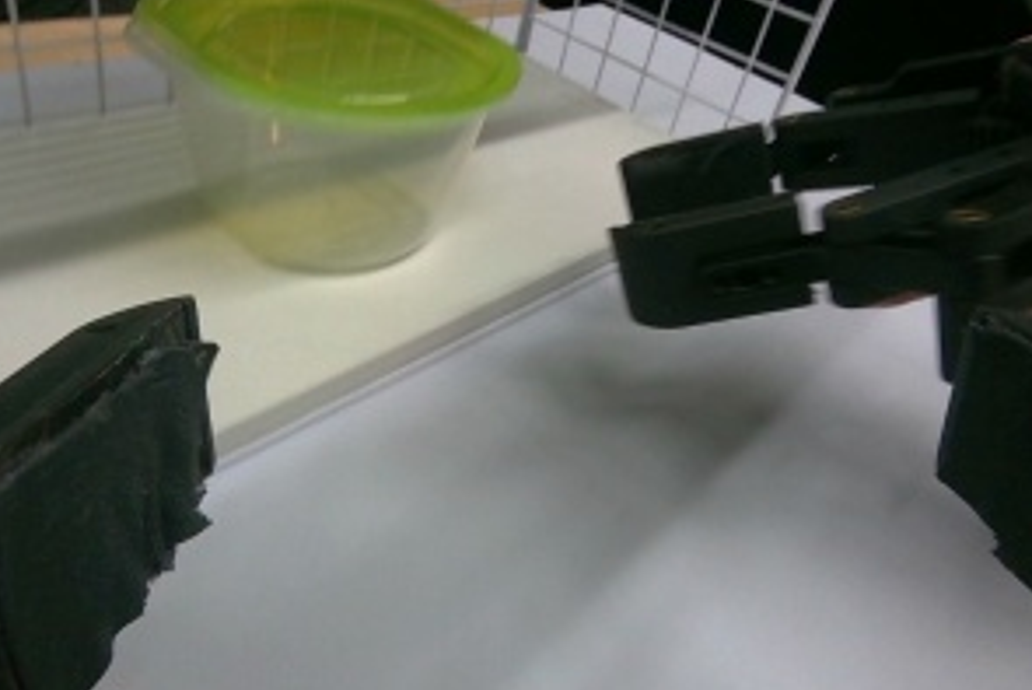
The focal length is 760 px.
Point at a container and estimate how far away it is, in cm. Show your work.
Position in the image: (309, 197)
Opposite edges: (139, 10), (446, 185)
Apparent size = √((446 − 139)² + (185 − 10)²) = 353 px
Real size ≈ 9.5 cm
Distance = focal length × real size ÷ apparent size = 760 × 9.5 ÷ 353 = 20.5 cm
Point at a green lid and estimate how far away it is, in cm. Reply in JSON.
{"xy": [330, 47], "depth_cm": 25.0}
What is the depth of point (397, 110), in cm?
19.1
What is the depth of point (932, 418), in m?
0.269
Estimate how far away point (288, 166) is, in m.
0.202
